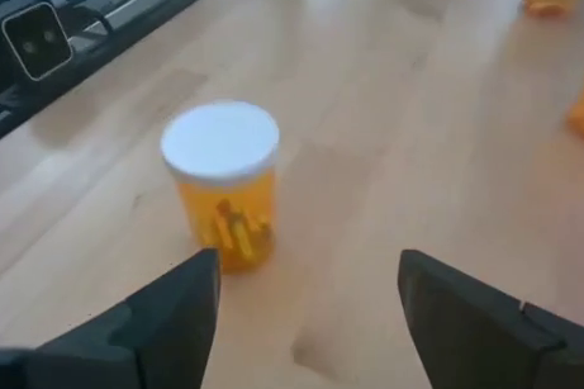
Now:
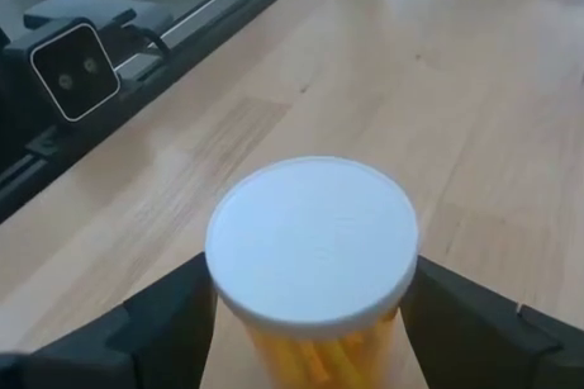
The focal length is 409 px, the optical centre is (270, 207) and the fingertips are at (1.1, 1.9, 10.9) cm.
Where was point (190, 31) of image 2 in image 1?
[132, 14]
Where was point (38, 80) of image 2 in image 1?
[7, 44]
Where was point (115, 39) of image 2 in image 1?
[68, 17]
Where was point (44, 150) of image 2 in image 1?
[9, 102]
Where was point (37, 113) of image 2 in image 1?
out of view
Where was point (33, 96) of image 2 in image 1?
[2, 58]
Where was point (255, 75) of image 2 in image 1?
[185, 53]
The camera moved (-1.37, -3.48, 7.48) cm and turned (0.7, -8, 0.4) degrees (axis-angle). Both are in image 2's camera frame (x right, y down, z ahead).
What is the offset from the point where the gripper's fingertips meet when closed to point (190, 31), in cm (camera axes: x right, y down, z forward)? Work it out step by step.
Same point in image 1: (132, 14)
Lens distortion: small
Without the rotation = (132, 14) rotated by (-0.7, 8, -0.4) degrees = (192, 28)
Parallax in y = 28 - 31 = -3 px, too small to triangulate
Estimated depth ≈ 29.9 cm
Right of the camera = (x - centre x) · depth / focal length = (190 - 270) · 29.9 / 409 = -5.8 cm
Down from the camera = (y - centre y) · depth / focal length = (31 - 207) · 29.9 / 409 = -12.9 cm
Offset = (right, down, depth) - fingertips = (-5.8, -12.9, 29.9) - (1.1, 1.9, 10.9) = (-6.9, -14.8, 19.0) cm
Is that point where the fingertips would close? no
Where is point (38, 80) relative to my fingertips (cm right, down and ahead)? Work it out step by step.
Same point in image 1: (7, 44)
Lens distortion: small
Without the rotation = (7, 44) rotated by (-0.7, 8, -0.4) degrees = (81, 63)
Parallax in x = 81 - 38 = 43 px
Pixels from centre = 81 - 270 = -189 px
Depth = (focal length · move right - pixels from centre · move ahead) / parallax = (409 · (-1.37) - (-189) · 7.48) / 43 = (-560.33 - (-1413.72)) / 43 = 853.39 / 43 = 19.8 cm
Right of the camera ≈ -11.4 cm
Down from the camera ≈ -6.2 cm
Offset = (right, down, depth) - fingertips = (-11.4, -6.2, 19.8) - (1.1, 1.9, 10.9) = (-12.5, -8.1, 8.9) cm
Is that point where the fingertips would close? no
